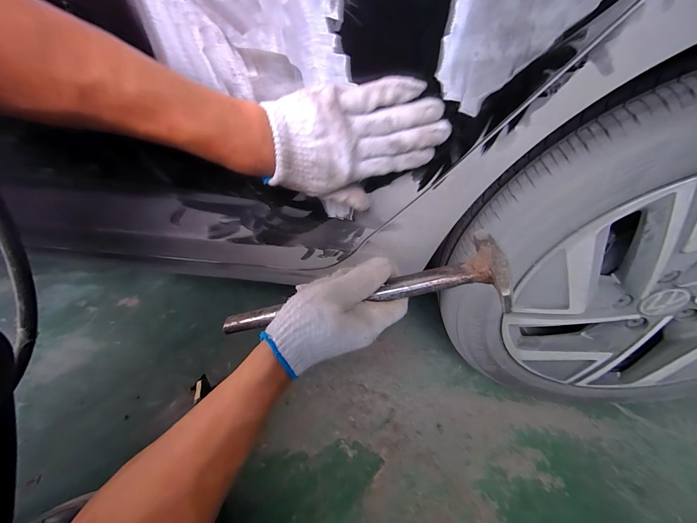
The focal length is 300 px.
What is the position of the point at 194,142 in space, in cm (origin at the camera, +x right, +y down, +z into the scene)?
(-12.5, -9.6, 24.3)

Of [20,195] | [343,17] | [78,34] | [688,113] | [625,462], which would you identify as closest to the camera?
[78,34]

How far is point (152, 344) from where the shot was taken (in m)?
0.69

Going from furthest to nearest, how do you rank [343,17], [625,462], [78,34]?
1. [625,462]
2. [343,17]
3. [78,34]

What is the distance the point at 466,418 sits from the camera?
609mm

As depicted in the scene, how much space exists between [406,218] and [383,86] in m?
0.16

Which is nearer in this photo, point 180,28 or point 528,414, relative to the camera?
point 180,28

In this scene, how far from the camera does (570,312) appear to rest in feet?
1.52

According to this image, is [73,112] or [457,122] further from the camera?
[457,122]

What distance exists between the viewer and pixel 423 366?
0.70 metres

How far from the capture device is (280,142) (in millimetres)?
267

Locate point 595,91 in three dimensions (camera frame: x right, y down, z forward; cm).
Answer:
(21.4, -14.8, 26.1)

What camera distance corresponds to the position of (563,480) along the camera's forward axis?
1.768 ft

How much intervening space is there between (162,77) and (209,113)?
36mm

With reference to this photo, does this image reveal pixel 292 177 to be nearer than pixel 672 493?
Yes

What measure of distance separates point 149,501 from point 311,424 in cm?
40.9

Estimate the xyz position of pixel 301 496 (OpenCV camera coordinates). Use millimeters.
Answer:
(-78, 390, 500)

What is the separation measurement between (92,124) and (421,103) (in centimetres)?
26.0

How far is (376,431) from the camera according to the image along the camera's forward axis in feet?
1.93

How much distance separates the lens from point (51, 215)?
427 millimetres

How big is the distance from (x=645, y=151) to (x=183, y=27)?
0.45 meters

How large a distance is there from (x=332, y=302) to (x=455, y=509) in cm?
48.4

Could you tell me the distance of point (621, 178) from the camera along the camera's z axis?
0.32 meters
